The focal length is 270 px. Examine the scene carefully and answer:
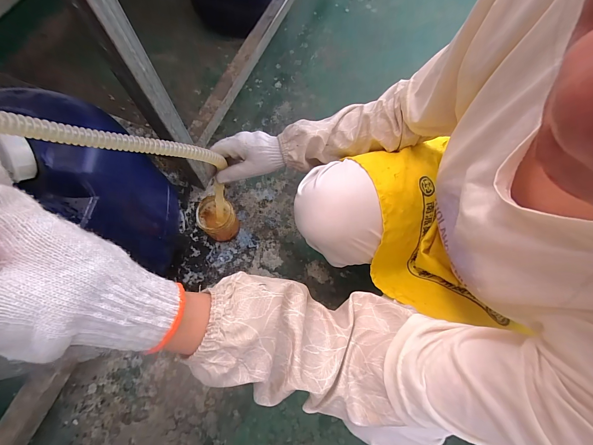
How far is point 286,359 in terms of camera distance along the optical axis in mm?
234

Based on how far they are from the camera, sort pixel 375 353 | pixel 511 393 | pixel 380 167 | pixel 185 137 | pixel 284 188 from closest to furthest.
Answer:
1. pixel 511 393
2. pixel 375 353
3. pixel 380 167
4. pixel 185 137
5. pixel 284 188

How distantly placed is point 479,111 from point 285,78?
2.485ft

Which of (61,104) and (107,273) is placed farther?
(61,104)

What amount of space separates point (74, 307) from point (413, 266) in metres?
0.441

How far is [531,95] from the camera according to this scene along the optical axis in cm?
20.2

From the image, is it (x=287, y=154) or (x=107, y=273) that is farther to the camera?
(x=287, y=154)

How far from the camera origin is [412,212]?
0.384 metres

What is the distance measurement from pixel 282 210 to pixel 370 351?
1.687 ft

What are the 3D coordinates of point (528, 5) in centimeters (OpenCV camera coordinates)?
(16.8, -15.7, 19.7)

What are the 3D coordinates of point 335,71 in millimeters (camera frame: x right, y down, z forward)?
(131, -510, 917)

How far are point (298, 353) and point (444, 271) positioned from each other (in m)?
0.279

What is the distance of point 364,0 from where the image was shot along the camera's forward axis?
1.077 m

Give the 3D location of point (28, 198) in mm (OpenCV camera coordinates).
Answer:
(-137, -12, 139)

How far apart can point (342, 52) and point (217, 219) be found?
75.0 centimetres

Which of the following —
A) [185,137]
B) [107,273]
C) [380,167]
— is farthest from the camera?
[185,137]

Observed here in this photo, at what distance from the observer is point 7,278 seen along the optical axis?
12.4 cm

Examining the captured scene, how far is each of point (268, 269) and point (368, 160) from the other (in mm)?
386

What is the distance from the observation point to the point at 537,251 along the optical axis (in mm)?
195

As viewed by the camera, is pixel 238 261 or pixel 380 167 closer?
pixel 380 167

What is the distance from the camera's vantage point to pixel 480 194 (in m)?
0.249

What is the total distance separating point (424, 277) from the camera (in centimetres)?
42.9

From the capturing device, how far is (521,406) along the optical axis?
167 mm
